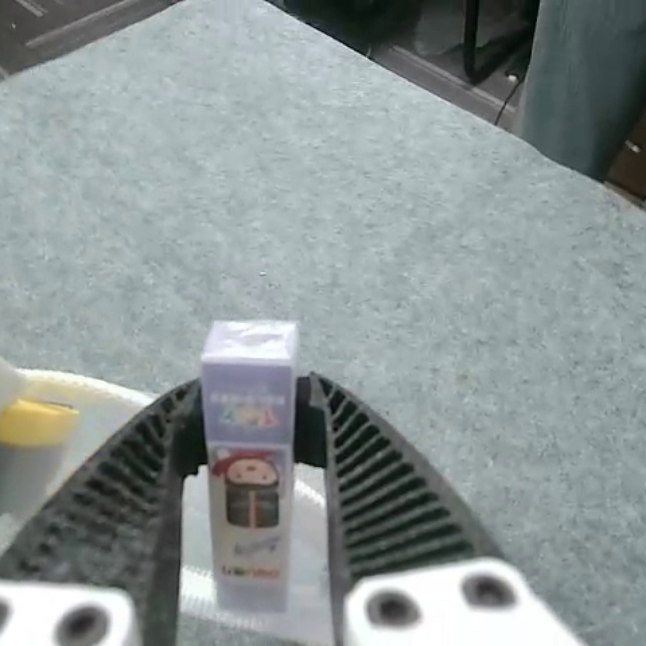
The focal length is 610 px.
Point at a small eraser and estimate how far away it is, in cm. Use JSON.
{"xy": [249, 358], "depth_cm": 11.9}
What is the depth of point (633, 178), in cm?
107.3
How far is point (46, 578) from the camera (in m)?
0.08
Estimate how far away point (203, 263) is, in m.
0.43
